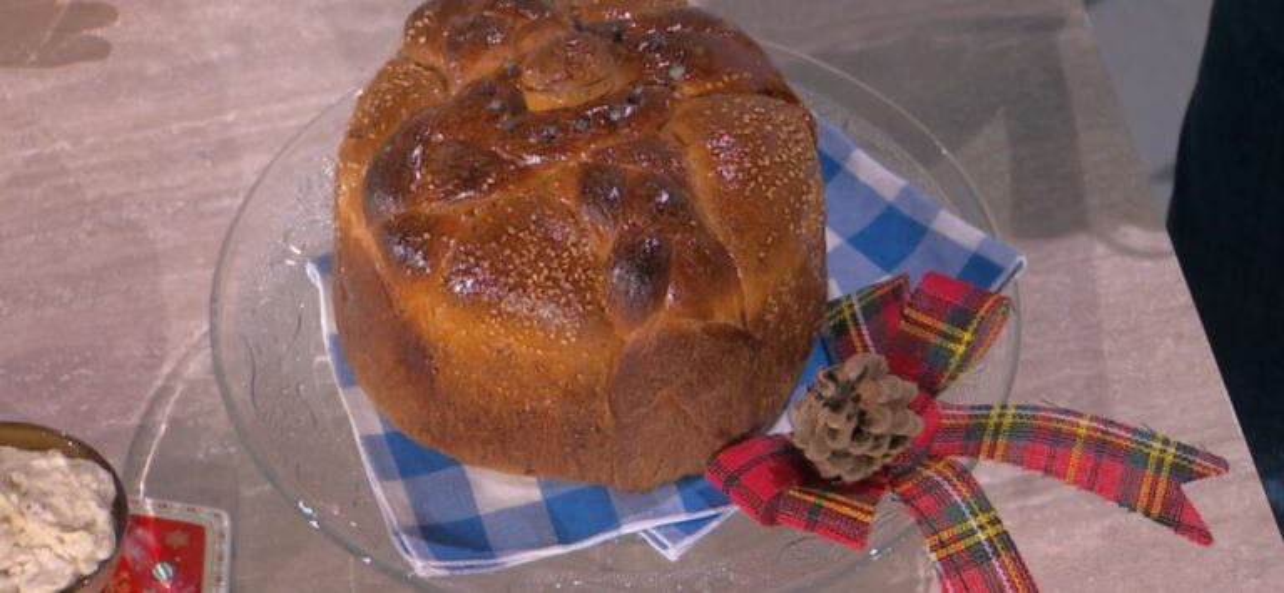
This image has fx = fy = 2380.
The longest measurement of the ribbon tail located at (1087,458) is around 13.2 cm.
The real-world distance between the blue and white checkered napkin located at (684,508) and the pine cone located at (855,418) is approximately 11.9 cm.
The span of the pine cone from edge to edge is 5.5 cm.
